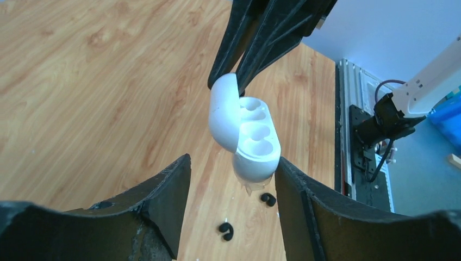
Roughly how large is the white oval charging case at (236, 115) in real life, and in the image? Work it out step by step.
Actual span ≈ 6.2 cm
Edge pixels: (215, 81), (272, 174)
Span in pixels = √((272 - 215)² + (174 - 81)²) = 109 px
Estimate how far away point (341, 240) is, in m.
0.06
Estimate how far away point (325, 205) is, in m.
0.07
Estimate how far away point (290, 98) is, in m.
0.58
